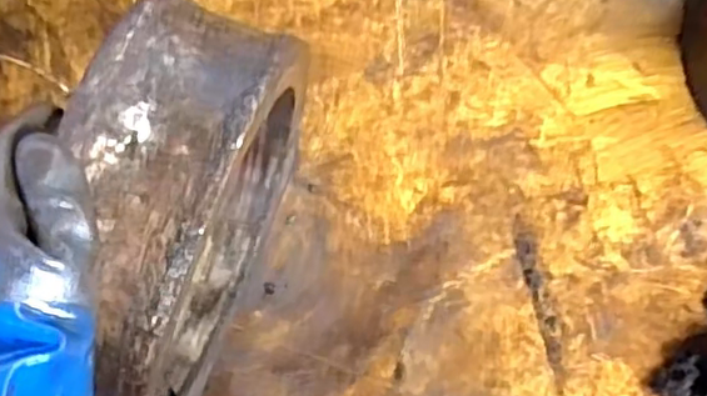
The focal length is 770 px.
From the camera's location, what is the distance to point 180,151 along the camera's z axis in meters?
0.406

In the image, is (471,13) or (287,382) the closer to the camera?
(287,382)

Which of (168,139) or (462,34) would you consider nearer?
(168,139)

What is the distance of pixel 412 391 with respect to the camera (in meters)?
0.685

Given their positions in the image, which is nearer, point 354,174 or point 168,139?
point 168,139

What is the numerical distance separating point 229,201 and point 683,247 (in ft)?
1.403

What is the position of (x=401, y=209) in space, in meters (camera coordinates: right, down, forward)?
(0.043, 0.012, 0.731)

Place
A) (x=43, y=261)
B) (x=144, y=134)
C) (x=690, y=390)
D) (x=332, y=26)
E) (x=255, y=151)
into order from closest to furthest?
1. (x=43, y=261)
2. (x=144, y=134)
3. (x=255, y=151)
4. (x=690, y=390)
5. (x=332, y=26)

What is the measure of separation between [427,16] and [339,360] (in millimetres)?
350

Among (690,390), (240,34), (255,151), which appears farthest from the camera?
(690,390)

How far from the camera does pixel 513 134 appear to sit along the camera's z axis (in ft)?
2.514

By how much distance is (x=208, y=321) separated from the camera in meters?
0.625

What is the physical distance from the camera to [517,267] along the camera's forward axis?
72.9cm

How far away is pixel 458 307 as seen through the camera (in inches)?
28.02

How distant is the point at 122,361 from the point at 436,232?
0.392m

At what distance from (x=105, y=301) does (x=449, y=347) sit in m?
0.388

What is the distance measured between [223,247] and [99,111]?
10.20 inches

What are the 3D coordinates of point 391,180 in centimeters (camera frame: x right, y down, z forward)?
(3.4, -1.5, 73.9)

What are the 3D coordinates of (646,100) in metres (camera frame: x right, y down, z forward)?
(0.281, -0.092, 0.794)

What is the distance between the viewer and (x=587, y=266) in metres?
0.739

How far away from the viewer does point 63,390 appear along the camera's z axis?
34.8 cm

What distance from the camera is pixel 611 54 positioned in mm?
806

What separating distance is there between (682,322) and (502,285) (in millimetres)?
166
